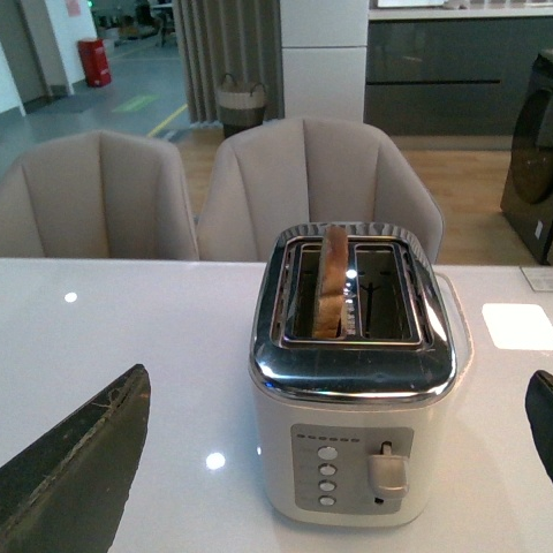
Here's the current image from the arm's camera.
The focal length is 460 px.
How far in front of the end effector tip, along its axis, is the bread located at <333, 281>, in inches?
about 9 inches
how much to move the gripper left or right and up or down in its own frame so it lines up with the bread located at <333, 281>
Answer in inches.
right by 1 inch and down by 4 inches
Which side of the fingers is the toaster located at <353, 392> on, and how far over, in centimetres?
right by 3 centimetres
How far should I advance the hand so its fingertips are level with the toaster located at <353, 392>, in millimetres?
about 147 millimetres
